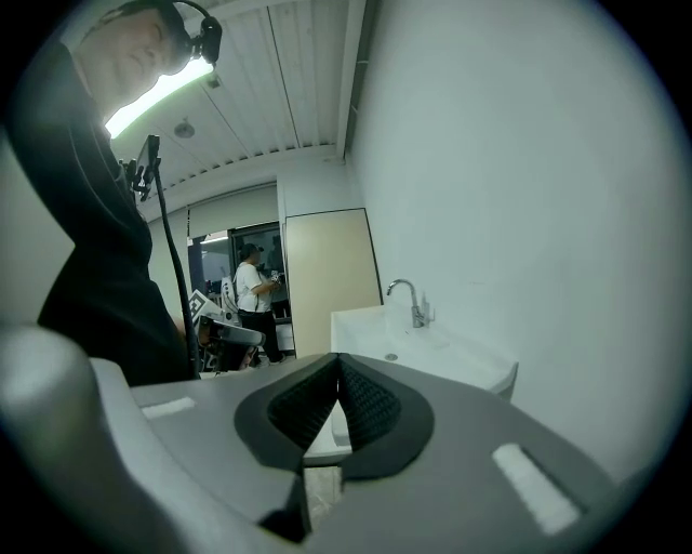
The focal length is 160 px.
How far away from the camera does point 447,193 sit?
1.693ft

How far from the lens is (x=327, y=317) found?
153.1cm

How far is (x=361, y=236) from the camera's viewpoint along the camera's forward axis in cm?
168.9

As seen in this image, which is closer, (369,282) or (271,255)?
(369,282)

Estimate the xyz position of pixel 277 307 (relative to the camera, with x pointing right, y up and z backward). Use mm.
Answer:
(-1042, -553, -2467)

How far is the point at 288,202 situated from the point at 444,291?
7.032 ft

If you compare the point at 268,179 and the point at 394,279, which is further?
the point at 268,179

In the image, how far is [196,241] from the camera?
2213mm

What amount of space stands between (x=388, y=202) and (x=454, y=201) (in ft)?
2.178

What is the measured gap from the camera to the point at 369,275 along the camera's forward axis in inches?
63.57

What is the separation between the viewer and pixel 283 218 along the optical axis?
6.772 feet

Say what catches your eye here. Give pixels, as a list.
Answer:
- person (255, 295)

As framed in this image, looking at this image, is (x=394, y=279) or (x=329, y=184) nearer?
(x=394, y=279)

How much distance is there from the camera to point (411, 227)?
845 millimetres

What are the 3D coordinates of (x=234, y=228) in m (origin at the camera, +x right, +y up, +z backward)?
(-1.734, 0.711, -2.275)

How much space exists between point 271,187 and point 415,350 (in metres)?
2.762

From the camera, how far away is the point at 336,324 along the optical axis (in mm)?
1021

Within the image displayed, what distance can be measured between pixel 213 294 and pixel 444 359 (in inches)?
122.16
